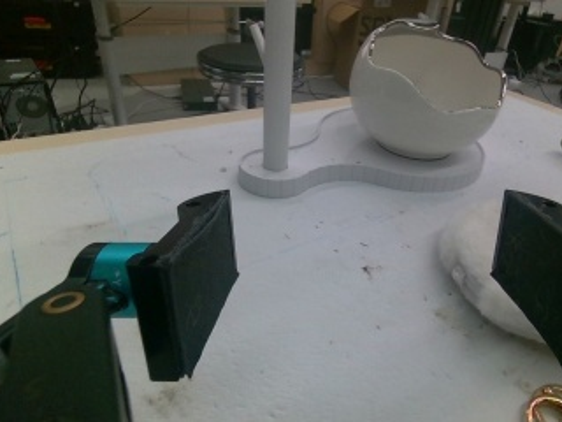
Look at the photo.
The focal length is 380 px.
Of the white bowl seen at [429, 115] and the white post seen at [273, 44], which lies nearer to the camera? white post
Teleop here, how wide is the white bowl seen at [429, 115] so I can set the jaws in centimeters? 12.4
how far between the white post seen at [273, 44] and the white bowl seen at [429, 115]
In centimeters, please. 12.8
